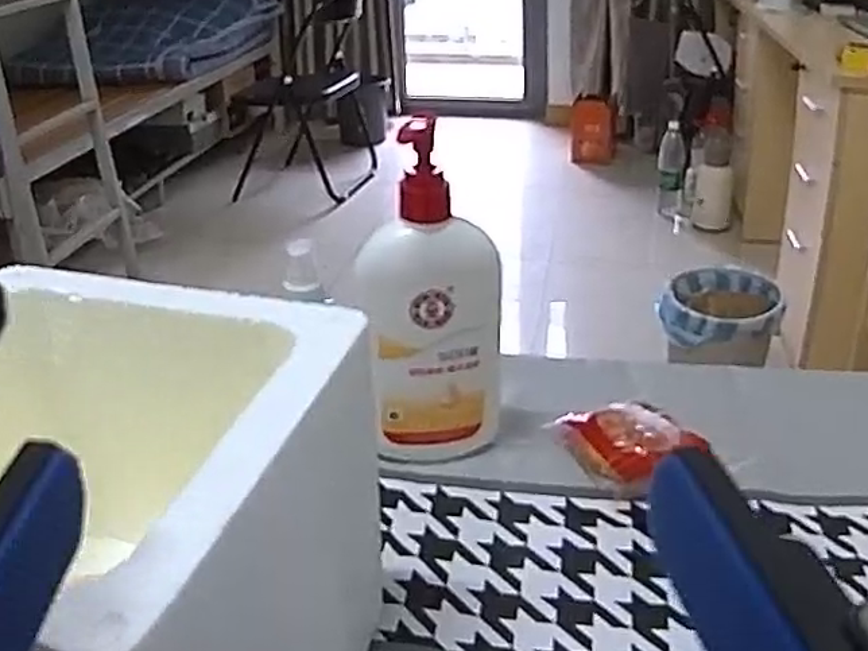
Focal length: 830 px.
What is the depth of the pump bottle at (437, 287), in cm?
43.2
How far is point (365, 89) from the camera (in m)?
3.364
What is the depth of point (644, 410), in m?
0.452
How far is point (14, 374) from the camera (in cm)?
33.3
